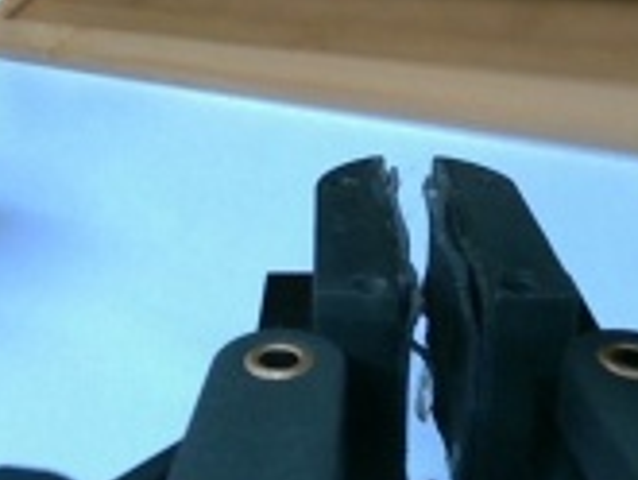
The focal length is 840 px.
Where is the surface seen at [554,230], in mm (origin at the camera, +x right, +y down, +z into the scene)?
(66, -3, 236)

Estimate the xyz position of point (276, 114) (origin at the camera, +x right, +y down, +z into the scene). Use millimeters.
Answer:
(-16, -47, 313)

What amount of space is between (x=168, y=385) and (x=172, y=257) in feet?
0.164

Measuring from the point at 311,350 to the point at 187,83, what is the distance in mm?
283

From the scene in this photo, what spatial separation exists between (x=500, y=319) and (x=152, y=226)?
0.235m

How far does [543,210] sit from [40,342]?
16.7 centimetres

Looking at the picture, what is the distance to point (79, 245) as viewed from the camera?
12.08 inches

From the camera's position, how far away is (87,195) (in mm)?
324

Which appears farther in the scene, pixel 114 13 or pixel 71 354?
pixel 114 13

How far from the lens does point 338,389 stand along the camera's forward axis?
2.70 inches

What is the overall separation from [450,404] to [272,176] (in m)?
0.213

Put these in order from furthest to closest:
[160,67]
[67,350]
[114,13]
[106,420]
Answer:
[114,13] > [160,67] > [67,350] > [106,420]

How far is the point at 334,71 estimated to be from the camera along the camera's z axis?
303 millimetres

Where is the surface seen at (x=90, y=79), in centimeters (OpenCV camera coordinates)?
(-10.2, -7.3, 37.6)

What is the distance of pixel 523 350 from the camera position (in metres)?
0.077

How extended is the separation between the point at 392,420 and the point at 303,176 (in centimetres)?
21.1

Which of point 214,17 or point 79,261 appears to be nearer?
point 79,261

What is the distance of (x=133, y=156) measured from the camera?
0.329 metres

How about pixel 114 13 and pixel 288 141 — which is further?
pixel 114 13

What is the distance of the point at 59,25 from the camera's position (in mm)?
409

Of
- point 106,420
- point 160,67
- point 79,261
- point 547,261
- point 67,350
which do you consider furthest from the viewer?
point 160,67

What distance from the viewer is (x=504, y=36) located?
0.288 meters

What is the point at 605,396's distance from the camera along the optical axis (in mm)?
67
